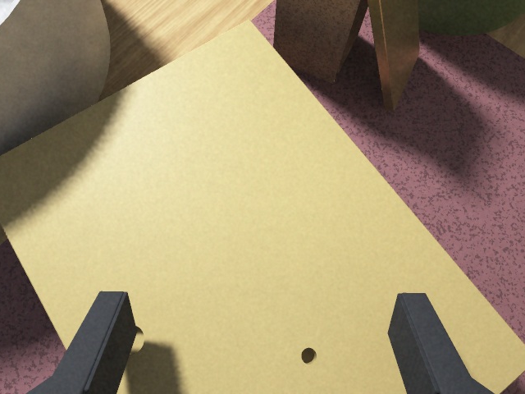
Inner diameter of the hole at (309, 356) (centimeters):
0.6
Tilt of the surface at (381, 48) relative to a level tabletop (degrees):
89
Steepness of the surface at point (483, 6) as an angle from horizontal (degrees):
81
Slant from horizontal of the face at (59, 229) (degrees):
0
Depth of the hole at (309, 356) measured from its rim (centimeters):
0.7
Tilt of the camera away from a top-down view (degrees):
18
